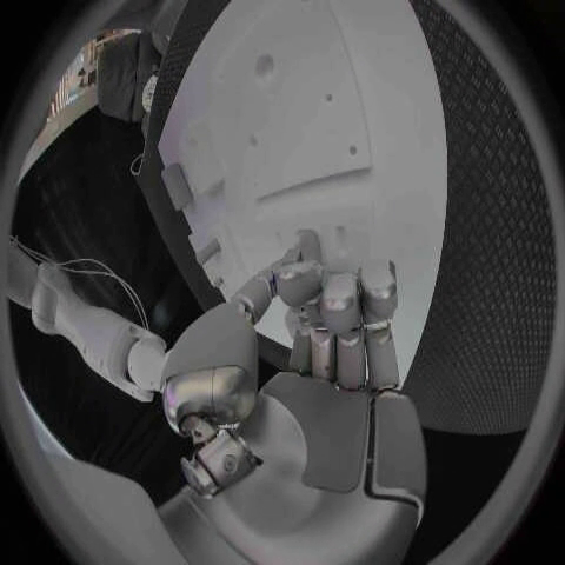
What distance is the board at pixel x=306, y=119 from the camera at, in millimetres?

86 millimetres

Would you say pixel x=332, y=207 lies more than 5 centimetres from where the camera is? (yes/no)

yes

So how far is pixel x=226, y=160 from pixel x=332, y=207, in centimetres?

12 centimetres

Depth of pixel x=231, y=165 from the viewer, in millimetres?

148 millimetres

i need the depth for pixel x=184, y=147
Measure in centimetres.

15 centimetres

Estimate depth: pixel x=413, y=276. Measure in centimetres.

10 centimetres

